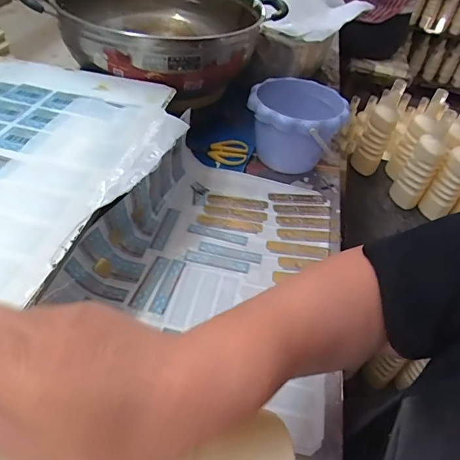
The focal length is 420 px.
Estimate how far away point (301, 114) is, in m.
0.62
